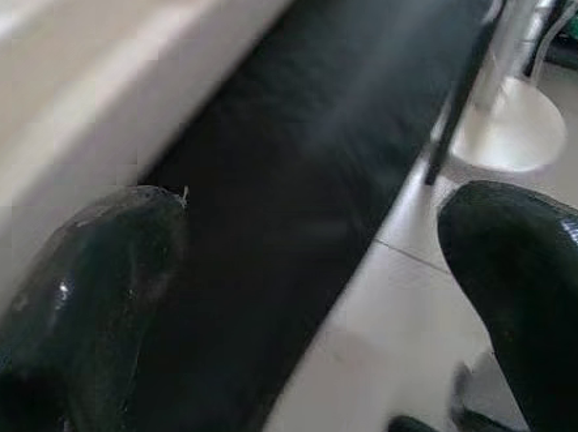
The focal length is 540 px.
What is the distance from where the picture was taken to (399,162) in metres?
0.194

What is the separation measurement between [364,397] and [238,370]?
2.510 feet

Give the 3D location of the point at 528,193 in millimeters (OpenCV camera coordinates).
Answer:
(38, -4, 87)

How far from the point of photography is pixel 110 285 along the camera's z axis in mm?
70

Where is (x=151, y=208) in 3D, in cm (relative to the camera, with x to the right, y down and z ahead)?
(-2.3, -0.1, 8.8)

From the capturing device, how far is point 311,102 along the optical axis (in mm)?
196

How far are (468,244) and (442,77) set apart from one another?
153 millimetres

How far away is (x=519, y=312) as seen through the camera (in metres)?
0.079

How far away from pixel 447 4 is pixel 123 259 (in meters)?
0.221

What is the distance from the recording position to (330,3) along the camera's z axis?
9.30 inches

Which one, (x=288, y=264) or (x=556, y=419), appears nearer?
(x=556, y=419)

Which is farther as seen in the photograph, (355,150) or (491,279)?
(355,150)

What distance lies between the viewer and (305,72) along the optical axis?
0.676ft

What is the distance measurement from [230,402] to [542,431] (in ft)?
0.247

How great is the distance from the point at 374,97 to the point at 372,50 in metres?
0.027

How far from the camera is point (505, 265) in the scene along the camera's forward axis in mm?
82

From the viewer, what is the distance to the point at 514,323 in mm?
81

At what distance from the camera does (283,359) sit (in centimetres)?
14.6

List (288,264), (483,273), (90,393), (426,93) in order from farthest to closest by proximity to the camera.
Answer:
(426,93) > (288,264) > (483,273) > (90,393)

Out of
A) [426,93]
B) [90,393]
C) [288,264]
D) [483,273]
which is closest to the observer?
[90,393]

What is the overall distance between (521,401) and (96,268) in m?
0.064

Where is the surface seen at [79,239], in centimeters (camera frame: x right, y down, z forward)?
(-2.8, 0.3, 7.1)

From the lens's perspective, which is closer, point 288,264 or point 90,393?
point 90,393
